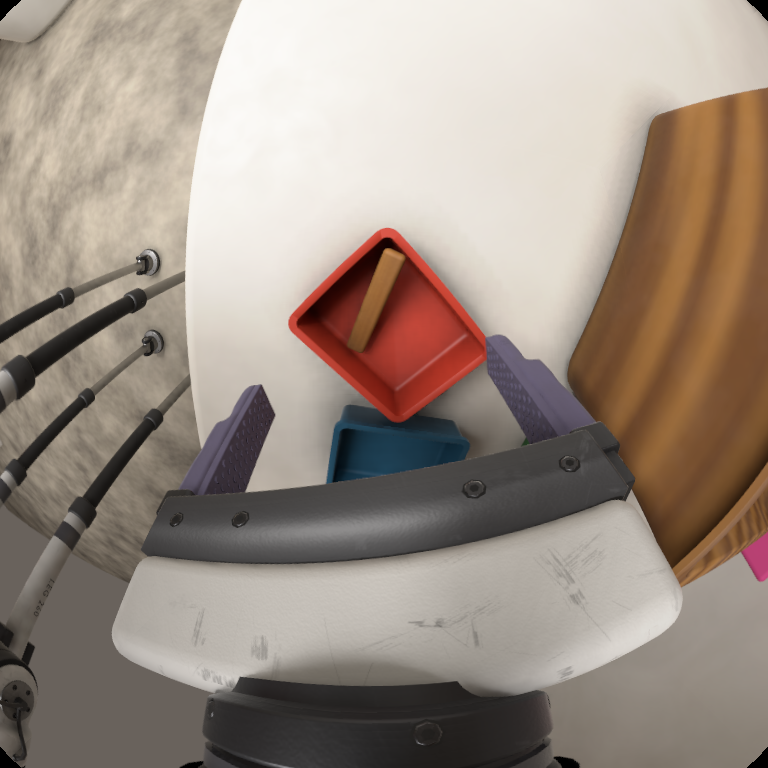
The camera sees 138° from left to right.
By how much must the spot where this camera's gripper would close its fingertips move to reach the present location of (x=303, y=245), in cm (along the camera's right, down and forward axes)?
(-5.1, -9.3, 4.9)

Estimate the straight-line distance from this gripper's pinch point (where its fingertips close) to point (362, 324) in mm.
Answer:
71

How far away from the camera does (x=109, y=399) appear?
1.140 m

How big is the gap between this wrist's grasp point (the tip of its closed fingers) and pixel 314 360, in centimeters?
10.7

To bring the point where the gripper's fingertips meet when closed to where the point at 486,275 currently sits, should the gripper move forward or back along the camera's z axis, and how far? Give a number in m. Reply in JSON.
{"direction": "forward", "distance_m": 0.063}

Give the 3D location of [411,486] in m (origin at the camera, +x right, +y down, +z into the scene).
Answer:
(0.006, 0.021, 0.062)

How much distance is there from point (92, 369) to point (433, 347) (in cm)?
162.9

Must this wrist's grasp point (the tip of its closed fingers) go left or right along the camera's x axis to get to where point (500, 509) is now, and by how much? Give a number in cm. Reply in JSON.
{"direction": "right", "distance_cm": 2.6}

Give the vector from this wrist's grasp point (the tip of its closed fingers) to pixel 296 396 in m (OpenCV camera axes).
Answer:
(-0.069, 0.013, 0.110)

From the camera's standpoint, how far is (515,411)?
0.117m

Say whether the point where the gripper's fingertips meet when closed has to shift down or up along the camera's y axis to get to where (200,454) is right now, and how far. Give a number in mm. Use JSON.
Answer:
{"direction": "down", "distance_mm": 30}

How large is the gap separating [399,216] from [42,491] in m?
3.733

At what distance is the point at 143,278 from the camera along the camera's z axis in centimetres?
88.6

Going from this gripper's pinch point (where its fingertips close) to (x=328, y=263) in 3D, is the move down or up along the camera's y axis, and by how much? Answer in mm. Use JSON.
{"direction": "up", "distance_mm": 81}

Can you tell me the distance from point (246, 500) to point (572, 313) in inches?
10.42

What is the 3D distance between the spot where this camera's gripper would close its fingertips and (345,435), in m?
0.141

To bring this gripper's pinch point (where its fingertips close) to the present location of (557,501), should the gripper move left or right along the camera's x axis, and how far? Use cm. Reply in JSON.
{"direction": "right", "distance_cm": 3.7}

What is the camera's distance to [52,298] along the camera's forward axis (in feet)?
1.467

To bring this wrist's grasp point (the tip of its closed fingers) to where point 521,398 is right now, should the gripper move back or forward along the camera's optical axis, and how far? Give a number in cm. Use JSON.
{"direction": "back", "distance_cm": 4.7}

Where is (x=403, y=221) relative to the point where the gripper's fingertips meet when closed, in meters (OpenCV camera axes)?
(0.018, -0.107, 0.043)
